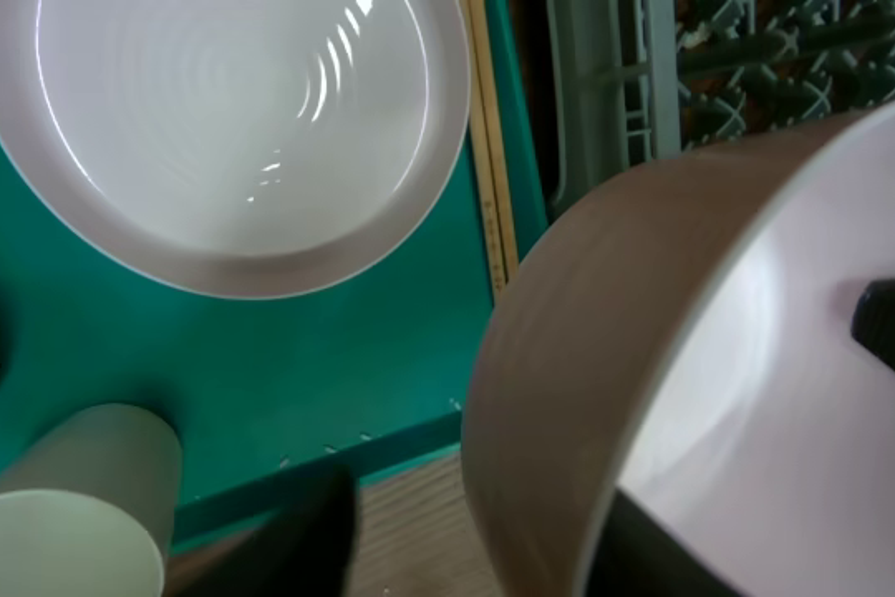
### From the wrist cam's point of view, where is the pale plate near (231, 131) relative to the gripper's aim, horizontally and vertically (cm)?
10.3cm left; 3.5cm up

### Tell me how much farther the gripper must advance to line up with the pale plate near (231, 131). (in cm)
17.1cm

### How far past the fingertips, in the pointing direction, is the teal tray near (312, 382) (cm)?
16.0cm

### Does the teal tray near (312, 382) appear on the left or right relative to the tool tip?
left

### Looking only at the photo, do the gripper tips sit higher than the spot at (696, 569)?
yes

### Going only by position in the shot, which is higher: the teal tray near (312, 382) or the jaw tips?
the teal tray near (312, 382)

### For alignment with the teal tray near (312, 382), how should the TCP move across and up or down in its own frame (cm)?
7.9cm left; 8.8cm down

